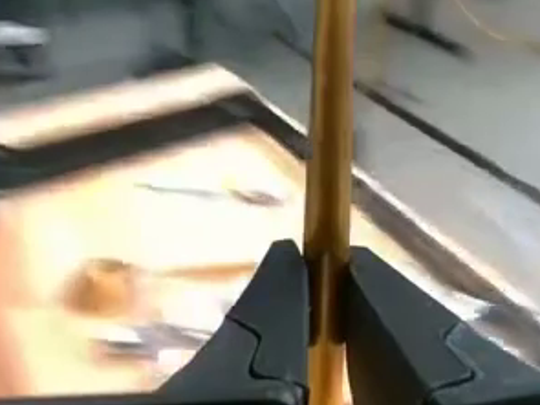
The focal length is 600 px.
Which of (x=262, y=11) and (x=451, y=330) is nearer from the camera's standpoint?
(x=451, y=330)

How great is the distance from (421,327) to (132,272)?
469 mm

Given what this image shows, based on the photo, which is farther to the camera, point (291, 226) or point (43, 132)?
point (43, 132)

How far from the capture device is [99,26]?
3245 mm

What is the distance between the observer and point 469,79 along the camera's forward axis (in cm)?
290.7

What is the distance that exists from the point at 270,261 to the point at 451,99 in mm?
2817

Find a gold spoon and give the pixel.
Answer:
(323, 55)

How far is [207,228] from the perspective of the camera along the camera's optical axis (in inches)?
22.41

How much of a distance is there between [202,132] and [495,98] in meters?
2.37

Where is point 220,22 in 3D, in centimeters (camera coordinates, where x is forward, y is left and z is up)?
(349.3, 29.4, 107.9)

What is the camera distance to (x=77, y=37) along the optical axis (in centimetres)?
313.3

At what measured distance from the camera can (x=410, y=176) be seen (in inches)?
87.56

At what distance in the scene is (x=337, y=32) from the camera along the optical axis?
3.71 inches

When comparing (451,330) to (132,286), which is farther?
(132,286)

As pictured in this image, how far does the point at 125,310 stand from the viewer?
1.585 ft

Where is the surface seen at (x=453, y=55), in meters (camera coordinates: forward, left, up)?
(3.156, -0.999, 0.799)

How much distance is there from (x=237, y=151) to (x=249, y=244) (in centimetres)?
16.7

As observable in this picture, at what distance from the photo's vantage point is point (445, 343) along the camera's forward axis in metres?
0.07
